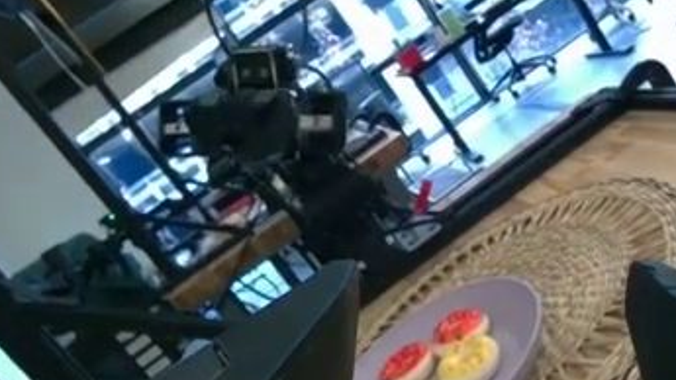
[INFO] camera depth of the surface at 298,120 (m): 0.6
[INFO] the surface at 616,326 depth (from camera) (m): 0.4
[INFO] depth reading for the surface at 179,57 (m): 4.2
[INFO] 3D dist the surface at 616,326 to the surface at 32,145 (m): 3.5
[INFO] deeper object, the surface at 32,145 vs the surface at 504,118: surface at 504,118
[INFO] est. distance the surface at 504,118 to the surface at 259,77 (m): 3.8
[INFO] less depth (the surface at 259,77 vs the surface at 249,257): surface at 259,77
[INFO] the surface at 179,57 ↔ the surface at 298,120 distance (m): 3.8
